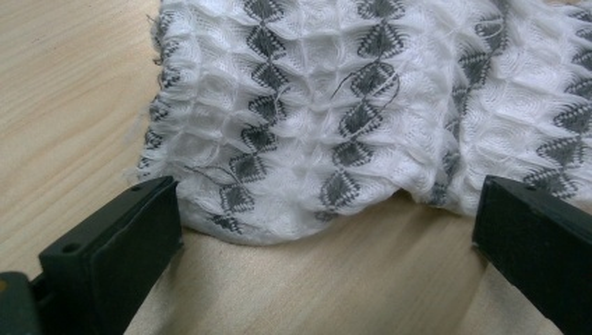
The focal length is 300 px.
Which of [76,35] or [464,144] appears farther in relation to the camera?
[76,35]

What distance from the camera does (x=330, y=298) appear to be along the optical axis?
3.61 inches

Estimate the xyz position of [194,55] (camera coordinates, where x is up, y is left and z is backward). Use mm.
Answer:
(29, 27, -79)

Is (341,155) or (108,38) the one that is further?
(108,38)

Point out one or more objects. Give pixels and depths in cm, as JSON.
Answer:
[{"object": "white waffle-knit cloth", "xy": [363, 105], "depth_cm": 7.8}]

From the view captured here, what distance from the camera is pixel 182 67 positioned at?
0.258 feet

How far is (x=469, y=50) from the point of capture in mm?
82

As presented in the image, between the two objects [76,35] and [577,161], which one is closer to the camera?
[577,161]

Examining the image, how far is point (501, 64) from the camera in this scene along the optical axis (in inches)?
3.39

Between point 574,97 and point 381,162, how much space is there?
0.06 metres

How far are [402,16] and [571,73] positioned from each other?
51mm

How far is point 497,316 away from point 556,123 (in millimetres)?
58

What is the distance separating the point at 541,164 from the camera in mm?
82

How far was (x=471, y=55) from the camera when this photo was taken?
0.269 ft

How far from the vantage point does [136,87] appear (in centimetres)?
12.8

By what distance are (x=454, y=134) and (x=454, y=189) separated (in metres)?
0.01

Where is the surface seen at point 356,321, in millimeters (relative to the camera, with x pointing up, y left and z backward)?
(-45, -18, -89)

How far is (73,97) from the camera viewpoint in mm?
125
